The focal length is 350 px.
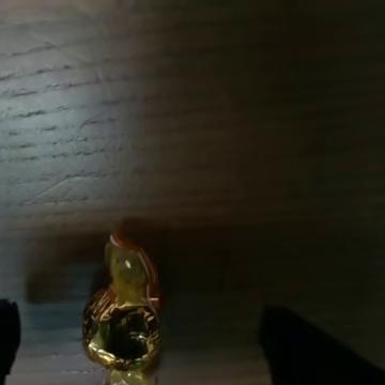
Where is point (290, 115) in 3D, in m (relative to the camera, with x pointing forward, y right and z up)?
(0.097, 0.025, 0.020)

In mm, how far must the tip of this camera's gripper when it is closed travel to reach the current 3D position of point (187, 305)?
14

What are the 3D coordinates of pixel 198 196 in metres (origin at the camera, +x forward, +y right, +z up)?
(0.098, 0.001, -0.001)

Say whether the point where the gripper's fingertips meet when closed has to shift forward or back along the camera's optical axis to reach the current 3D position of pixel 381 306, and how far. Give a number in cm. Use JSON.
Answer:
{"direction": "forward", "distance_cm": 1.8}

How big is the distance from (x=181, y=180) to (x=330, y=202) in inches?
1.70

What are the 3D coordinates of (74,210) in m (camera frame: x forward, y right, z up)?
(0.094, -0.033, -0.005)

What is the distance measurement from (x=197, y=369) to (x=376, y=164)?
81mm

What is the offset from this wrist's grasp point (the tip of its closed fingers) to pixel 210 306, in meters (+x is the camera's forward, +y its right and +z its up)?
(0.009, 0.019, -0.003)

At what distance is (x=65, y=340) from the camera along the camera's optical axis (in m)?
0.103

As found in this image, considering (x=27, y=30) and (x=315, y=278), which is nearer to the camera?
(x=27, y=30)

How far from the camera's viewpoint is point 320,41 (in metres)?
0.093

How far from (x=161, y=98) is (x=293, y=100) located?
0.113ft

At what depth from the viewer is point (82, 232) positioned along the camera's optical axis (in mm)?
95

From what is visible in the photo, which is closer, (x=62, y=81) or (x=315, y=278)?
(x=62, y=81)

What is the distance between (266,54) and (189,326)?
3.15 inches

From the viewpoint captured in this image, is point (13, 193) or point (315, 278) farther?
point (315, 278)

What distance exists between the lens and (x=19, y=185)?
0.089m

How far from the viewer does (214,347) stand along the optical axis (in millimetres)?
111

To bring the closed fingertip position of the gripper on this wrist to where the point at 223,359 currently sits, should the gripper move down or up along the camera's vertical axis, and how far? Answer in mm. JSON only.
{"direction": "down", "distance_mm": 22}

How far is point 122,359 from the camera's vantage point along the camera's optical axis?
8.9 centimetres

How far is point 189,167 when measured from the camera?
9.6cm

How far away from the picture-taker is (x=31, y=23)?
8.0cm

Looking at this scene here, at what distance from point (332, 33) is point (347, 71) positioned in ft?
0.034

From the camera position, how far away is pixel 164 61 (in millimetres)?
88
